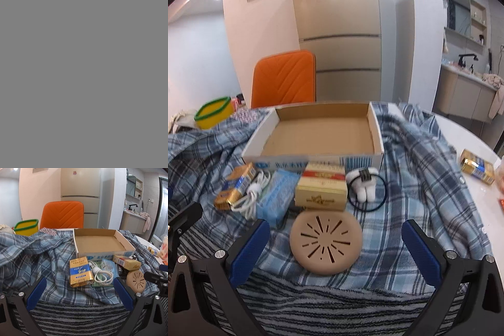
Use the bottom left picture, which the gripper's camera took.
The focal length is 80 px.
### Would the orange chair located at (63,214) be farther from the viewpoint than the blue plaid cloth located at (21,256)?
yes

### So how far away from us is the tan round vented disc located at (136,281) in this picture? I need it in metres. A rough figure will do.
It's roughly 0.18 metres from the lens.

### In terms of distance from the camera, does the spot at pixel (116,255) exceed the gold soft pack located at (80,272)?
yes

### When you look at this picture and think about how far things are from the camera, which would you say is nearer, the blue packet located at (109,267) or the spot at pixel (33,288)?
The nearer one is the spot at pixel (33,288).

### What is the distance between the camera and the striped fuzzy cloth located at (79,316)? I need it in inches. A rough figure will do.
Estimated at 4 inches.

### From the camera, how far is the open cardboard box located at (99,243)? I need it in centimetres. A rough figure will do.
I'd estimate 36 centimetres.

